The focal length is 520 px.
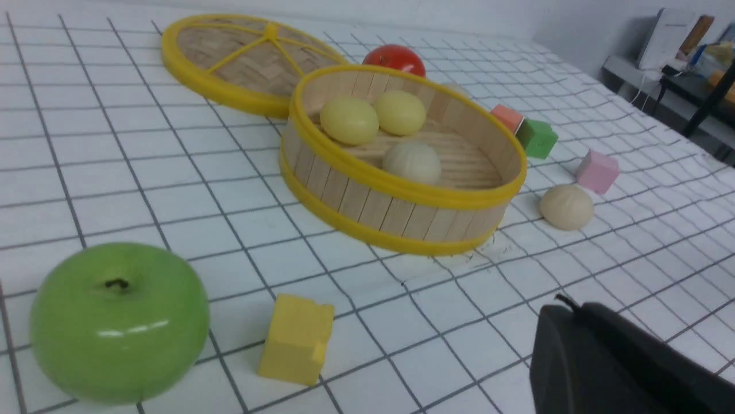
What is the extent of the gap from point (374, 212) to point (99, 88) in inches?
11.09

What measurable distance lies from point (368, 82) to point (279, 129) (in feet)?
0.346

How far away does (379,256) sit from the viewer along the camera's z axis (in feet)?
1.351

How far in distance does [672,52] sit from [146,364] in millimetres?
1496

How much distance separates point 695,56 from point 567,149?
0.954 meters

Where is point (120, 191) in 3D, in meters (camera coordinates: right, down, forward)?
(-0.181, -0.016, 0.379)

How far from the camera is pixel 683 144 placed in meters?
0.870

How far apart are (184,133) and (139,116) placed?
0.135 feet

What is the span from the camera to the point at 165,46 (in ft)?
1.748

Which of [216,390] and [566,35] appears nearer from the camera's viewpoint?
[216,390]

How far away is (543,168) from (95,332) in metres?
0.530

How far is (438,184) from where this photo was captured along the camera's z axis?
1.502 feet

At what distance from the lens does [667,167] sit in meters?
0.761

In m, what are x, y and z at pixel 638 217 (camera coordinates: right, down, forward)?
(0.311, 0.005, 0.602)

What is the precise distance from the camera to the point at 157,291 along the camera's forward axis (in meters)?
0.240

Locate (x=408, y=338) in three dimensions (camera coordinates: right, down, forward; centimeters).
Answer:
(2.7, 8.5, 35.5)

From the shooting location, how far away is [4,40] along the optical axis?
485 millimetres

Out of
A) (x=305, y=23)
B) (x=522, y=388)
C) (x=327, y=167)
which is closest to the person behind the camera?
(x=522, y=388)

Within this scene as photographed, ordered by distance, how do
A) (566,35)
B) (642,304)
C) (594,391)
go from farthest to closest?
1. (566,35)
2. (642,304)
3. (594,391)

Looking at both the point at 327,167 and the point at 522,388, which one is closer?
the point at 522,388

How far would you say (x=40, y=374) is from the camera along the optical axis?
0.858 ft

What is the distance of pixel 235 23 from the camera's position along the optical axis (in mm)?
597

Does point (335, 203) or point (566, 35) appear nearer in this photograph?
point (335, 203)
